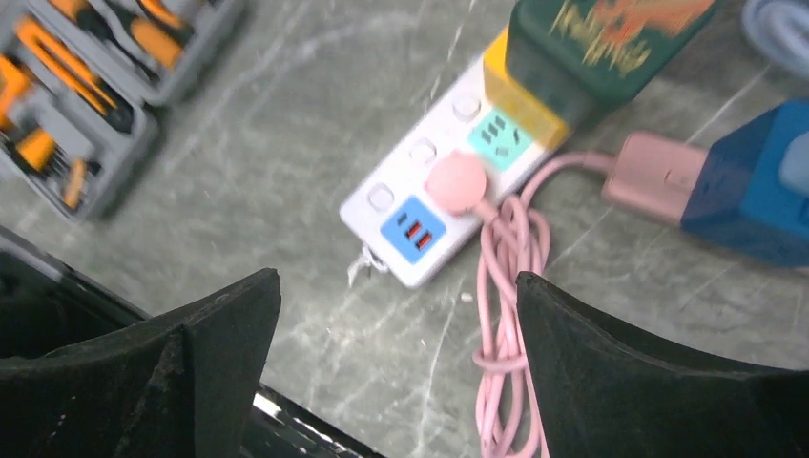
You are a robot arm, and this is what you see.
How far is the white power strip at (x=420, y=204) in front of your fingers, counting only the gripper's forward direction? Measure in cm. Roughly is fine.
11
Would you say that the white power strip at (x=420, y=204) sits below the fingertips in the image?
no
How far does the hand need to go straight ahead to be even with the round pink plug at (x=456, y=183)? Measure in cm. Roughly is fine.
11
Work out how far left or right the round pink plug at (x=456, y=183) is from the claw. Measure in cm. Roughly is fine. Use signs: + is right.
3
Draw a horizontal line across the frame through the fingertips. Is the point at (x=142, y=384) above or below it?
below
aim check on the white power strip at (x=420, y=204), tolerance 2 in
no
